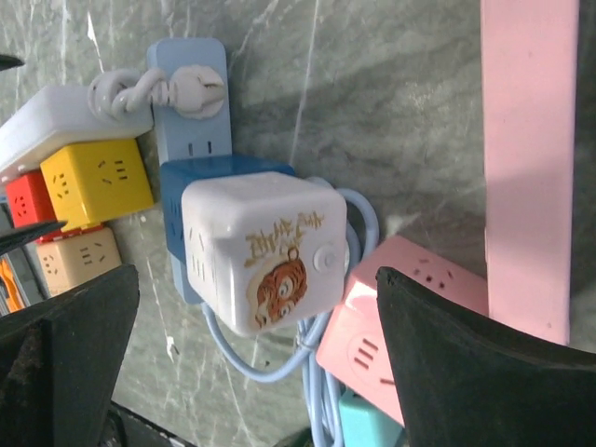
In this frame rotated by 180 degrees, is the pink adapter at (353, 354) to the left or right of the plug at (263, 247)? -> left
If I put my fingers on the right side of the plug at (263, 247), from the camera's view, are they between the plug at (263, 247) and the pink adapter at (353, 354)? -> yes
